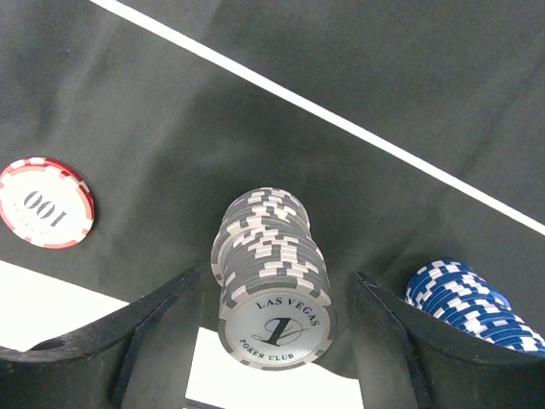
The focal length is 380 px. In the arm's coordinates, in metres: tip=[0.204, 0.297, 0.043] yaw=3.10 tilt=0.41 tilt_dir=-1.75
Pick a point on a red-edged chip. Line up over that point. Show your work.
Red-edged chip: at (44, 201)
Spot straight below the gripper: (274, 276)
Gap right in the picture ~ -0.099 m
Gap up in the picture ~ 0.021 m
Picture right, in the arm's axes = (cos(yaw), sin(yaw)) = (cos(3.10), sin(3.10)) = (-0.999, 0.042)
Picture up, in the arm's axes = (-sin(yaw), cos(yaw)) = (-0.042, -0.999)
Move = gap right * picture right + gap up * picture up = -0.099 * (-0.999, 0.042) + 0.021 * (-0.042, -0.999) = (0.098, -0.025) m
Target = tip + move = (0.204, 0.297) + (0.098, -0.025) = (0.302, 0.272) m
Length of the move = sqrt(0.098**2 + (-0.025)**2) = 0.101 m
Already lined up (within 0.02 m)? 0.101 >= 0.02, so no
